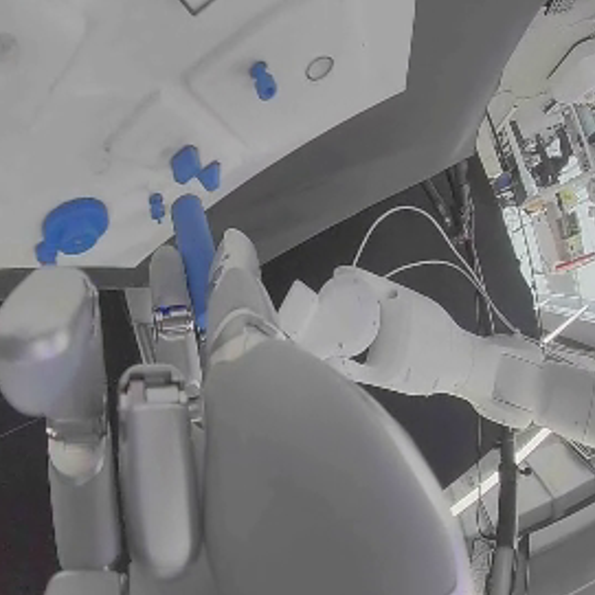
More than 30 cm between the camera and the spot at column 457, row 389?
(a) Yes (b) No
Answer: a
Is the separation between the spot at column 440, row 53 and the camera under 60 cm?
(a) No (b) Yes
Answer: b
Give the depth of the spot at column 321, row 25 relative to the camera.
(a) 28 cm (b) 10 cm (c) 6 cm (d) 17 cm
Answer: d
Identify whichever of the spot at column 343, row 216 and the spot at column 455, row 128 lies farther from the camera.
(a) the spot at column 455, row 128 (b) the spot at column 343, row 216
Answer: b
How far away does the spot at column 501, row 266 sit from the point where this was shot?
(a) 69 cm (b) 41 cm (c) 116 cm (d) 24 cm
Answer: c
